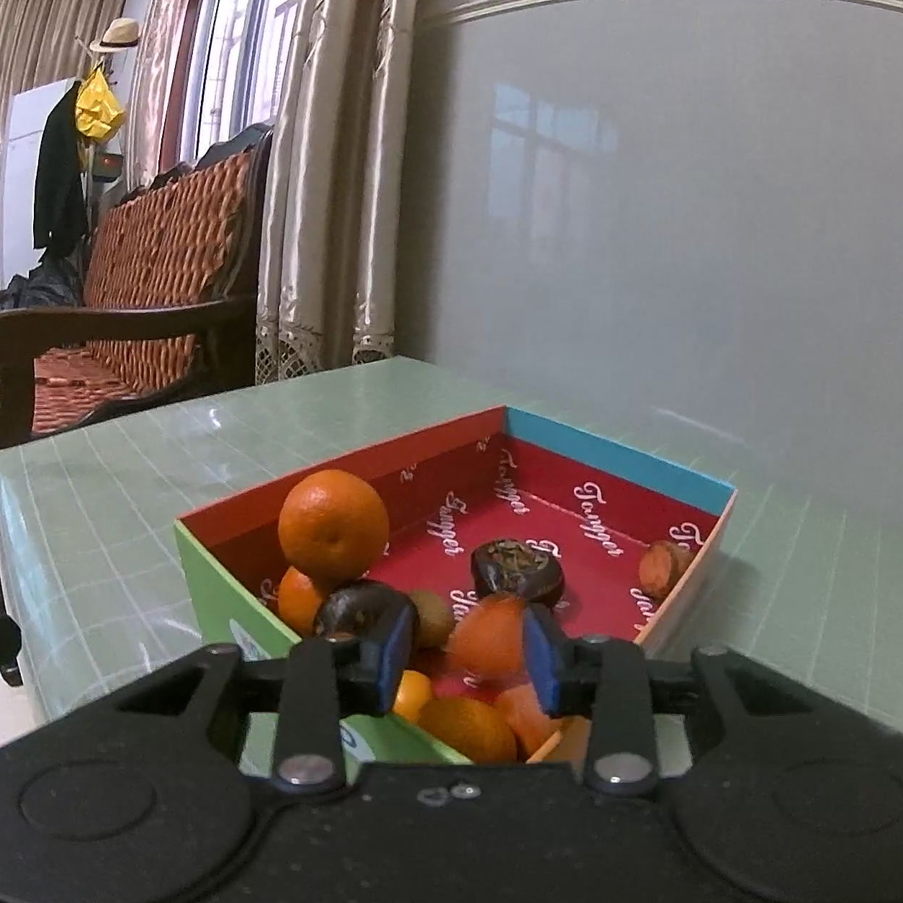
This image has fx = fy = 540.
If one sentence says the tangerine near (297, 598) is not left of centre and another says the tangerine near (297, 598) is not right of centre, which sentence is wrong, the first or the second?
The first.
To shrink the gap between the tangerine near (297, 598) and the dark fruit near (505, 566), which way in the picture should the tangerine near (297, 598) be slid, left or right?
Right.
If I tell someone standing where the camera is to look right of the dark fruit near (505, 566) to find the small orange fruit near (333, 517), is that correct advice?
No.
